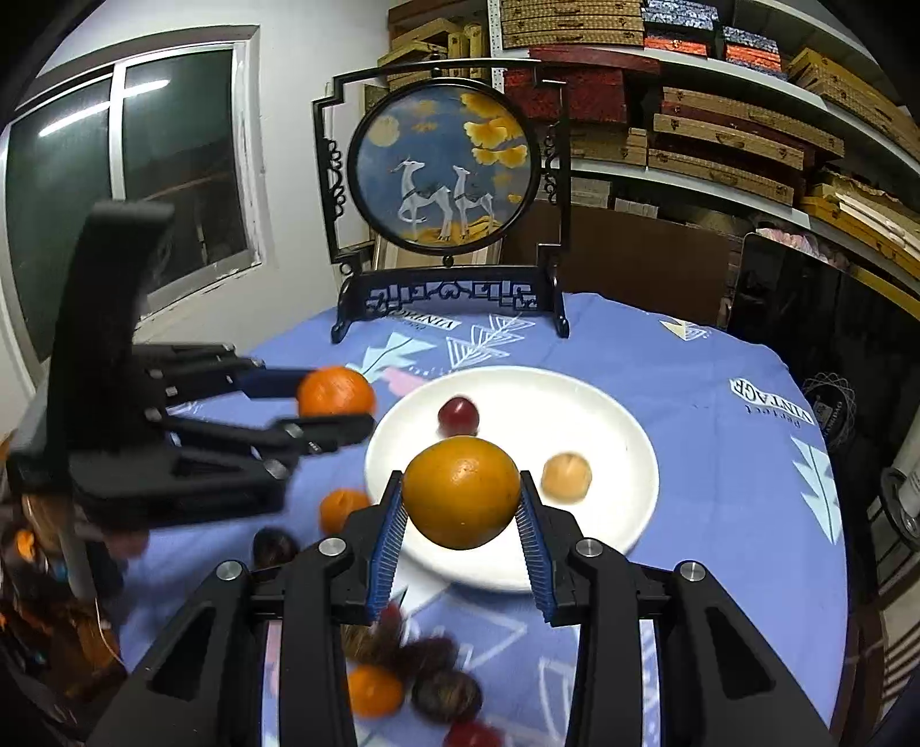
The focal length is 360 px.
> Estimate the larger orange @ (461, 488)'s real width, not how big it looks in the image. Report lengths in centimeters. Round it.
The width of the larger orange @ (461, 488) is 3 cm.
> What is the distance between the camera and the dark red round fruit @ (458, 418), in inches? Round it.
The distance between the lens and the dark red round fruit @ (458, 418) is 13 in.
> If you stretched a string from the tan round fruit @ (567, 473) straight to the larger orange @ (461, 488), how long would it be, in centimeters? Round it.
The estimated distance from the larger orange @ (461, 488) to the tan round fruit @ (567, 473) is 20 cm.
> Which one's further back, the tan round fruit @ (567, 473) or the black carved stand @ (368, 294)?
Comparing the black carved stand @ (368, 294) and the tan round fruit @ (567, 473), the more distant object is the black carved stand.
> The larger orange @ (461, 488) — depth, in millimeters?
The z-distance from the camera to the larger orange @ (461, 488) is 95 mm.
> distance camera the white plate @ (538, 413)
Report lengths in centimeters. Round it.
Relative to the camera, the white plate @ (538, 413) sits at a depth of 38 cm.
